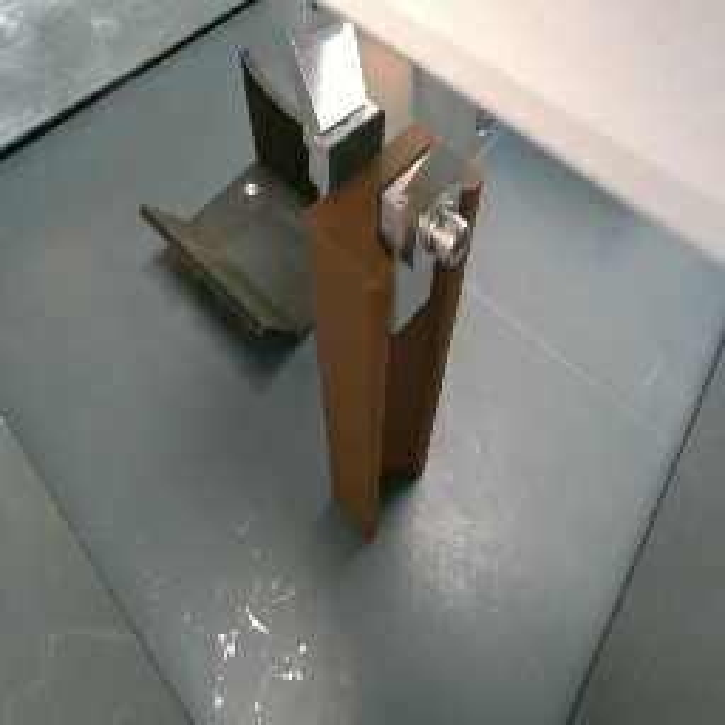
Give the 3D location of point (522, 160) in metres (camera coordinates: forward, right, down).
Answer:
(0.365, 0.140, -0.126)

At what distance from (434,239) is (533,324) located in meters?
0.205

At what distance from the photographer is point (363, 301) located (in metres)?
0.124

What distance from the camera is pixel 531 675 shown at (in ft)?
0.679

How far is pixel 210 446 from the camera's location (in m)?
0.258

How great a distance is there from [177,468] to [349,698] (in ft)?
0.432

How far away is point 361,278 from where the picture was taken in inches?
4.74

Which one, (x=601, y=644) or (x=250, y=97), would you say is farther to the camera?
(x=250, y=97)

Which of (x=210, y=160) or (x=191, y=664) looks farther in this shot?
(x=210, y=160)

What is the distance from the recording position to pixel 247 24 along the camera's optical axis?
46.2cm

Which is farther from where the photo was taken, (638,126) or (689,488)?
(689,488)

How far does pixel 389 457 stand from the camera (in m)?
0.235

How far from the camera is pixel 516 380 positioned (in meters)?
0.275

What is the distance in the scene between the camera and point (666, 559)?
21.2 cm

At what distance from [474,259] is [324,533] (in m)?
0.182

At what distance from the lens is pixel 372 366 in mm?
142

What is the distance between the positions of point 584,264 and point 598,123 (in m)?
0.284

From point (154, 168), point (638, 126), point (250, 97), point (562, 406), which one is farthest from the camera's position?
point (154, 168)

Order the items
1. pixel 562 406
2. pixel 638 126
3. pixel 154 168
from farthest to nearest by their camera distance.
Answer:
pixel 154 168 > pixel 562 406 > pixel 638 126

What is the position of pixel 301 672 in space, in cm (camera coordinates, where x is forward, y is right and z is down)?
(20.8, -2.5, 11.0)

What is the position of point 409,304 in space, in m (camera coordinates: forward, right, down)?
(0.137, 0.017, -0.013)

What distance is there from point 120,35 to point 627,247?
462 mm

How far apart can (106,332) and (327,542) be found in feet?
0.604
